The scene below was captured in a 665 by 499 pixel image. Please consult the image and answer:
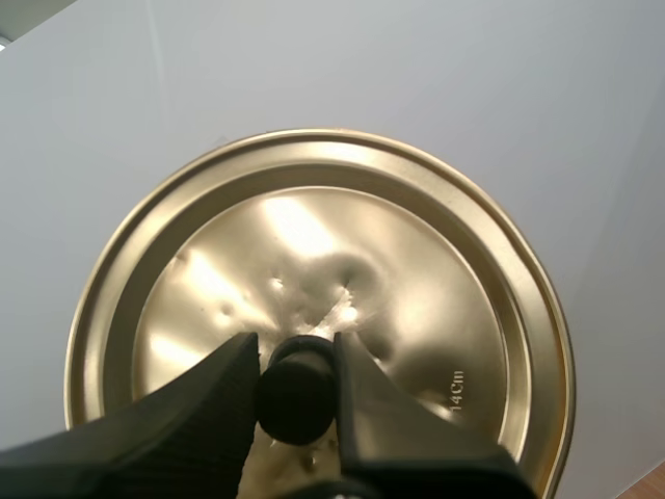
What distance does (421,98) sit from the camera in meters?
0.383

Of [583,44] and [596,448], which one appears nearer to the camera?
[583,44]

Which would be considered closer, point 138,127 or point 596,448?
point 138,127

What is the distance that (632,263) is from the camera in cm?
46.2

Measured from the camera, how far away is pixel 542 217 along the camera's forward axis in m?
0.424

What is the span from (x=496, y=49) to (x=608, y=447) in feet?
1.668

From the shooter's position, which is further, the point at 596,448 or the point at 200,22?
the point at 596,448

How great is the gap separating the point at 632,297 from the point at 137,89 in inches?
23.58

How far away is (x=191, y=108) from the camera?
41.1 centimetres

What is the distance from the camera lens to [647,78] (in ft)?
1.365

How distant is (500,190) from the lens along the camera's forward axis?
0.410m

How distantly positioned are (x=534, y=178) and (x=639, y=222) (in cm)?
14.8

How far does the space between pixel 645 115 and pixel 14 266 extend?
2.266ft

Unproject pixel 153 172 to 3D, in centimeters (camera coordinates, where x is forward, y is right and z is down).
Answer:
(41.7, -19.1, -7.4)

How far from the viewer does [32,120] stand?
1.380ft

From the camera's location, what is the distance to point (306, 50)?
396 mm

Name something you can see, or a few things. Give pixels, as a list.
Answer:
- lid (436, 291)

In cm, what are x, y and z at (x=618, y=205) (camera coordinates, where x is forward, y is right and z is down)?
(43.9, 30.8, -4.2)
